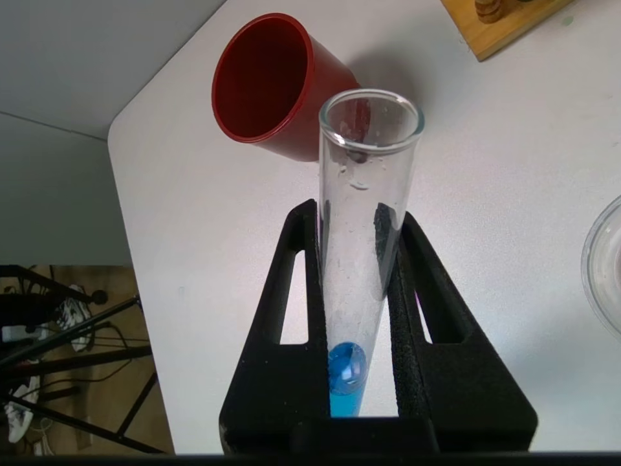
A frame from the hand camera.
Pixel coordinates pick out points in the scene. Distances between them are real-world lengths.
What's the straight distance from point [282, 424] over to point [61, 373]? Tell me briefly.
Estimated: 2406 mm.

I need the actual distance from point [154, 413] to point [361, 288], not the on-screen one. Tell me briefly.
~1782 mm

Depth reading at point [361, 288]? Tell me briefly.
Maybe 112 mm.

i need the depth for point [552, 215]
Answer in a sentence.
It's 244 mm away.

